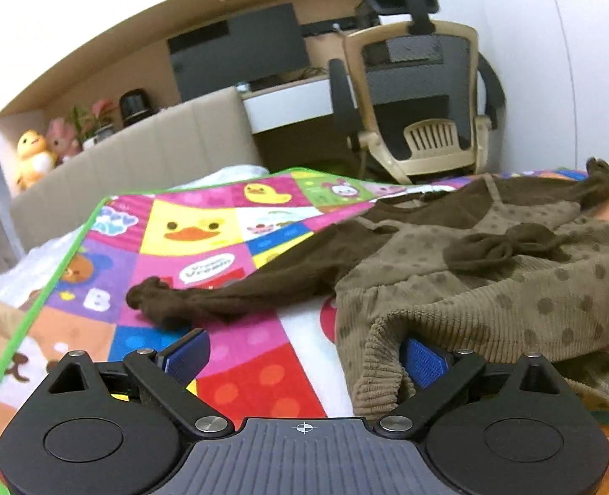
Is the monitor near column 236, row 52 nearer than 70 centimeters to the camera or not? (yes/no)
No
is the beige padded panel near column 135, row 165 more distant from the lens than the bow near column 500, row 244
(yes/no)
Yes
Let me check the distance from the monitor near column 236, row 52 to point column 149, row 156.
72.3 centimeters
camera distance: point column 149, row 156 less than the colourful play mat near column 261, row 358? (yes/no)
No
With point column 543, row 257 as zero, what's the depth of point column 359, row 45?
52.0 centimeters
